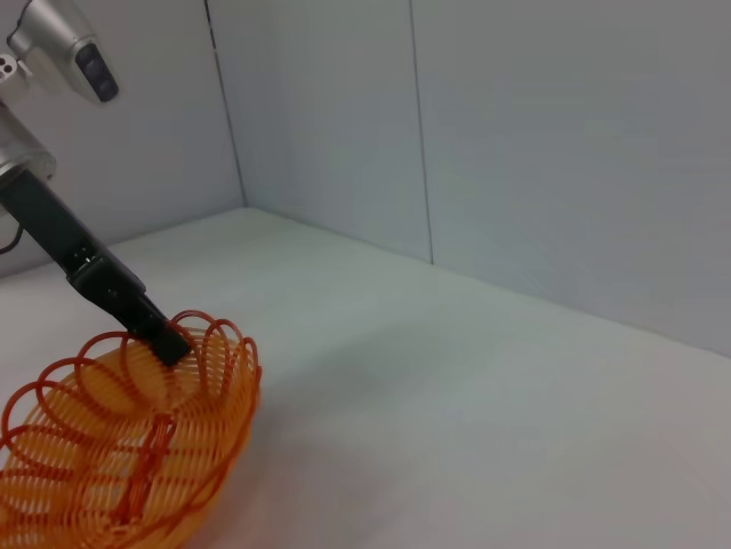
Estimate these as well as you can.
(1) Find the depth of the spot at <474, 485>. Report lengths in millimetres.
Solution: 385
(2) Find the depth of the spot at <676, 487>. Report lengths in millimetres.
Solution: 366
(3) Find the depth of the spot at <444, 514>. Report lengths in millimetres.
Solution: 367
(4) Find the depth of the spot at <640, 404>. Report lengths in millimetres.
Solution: 436
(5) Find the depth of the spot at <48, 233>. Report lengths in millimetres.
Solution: 386
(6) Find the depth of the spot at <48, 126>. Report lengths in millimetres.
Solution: 793
